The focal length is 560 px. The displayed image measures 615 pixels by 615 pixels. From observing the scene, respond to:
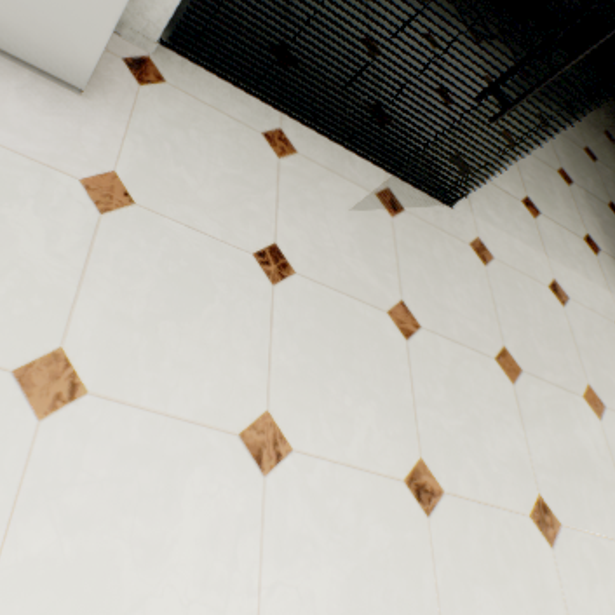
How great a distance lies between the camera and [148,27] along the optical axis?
232 cm

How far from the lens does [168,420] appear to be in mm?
1771

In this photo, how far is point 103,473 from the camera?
158 centimetres

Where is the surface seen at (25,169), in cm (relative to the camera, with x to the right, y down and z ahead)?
(-97, -47, 178)

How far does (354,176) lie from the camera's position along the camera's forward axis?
302cm

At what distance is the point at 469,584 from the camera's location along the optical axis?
2.30m

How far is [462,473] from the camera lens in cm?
254

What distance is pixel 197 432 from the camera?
1.82 metres

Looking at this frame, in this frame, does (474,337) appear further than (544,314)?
No

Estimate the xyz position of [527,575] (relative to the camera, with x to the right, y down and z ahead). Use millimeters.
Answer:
(865, 1059, 2522)

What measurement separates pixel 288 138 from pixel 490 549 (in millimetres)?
2023

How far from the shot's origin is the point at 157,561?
1.59 meters

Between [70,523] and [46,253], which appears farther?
[46,253]

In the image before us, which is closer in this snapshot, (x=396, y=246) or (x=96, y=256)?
(x=96, y=256)

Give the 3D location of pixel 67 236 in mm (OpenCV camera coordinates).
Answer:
(-815, -243, 1789)

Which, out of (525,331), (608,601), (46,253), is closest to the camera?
(46,253)

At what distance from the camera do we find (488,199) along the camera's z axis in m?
3.92

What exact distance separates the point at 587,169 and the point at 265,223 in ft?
14.3

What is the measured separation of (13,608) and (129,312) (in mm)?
851

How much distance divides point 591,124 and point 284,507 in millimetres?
6188

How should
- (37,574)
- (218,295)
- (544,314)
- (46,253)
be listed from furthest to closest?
(544,314), (218,295), (46,253), (37,574)

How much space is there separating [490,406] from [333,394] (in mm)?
993

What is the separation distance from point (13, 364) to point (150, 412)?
43 centimetres
